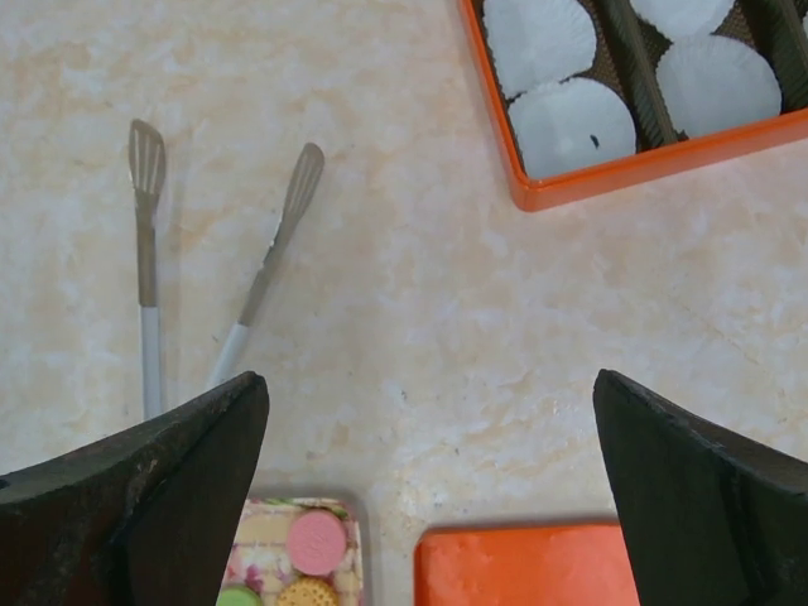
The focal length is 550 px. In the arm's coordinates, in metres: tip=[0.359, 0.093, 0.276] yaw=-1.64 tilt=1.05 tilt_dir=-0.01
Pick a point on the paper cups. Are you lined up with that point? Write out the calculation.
Paper cups: at (571, 128)
Going straight down, the gripper lands at: (474, 398)
Offset right in the image ≈ 0.078 m
Offset up in the image ≈ 0.204 m
Image right, in the arm's axes = (cos(yaw), sin(yaw)) = (cos(-1.64), sin(-1.64)) = (-0.069, -0.998)
Image up, in the arm's axes = (-sin(yaw), cos(yaw)) = (0.998, -0.069)
Move = offset right × image right + offset up × image up = 0.078 × (-0.069, -0.998) + 0.204 × (0.998, -0.069) = (0.198, -0.092) m
New position = tip + move = (0.359, 0.093) + (0.198, -0.092) = (0.557, 0.001) m
Distance to move = √(0.198² + (-0.092)²) = 0.218 m
Lined up (within 0.02 m)? 0.218 ≥ 0.02, so no
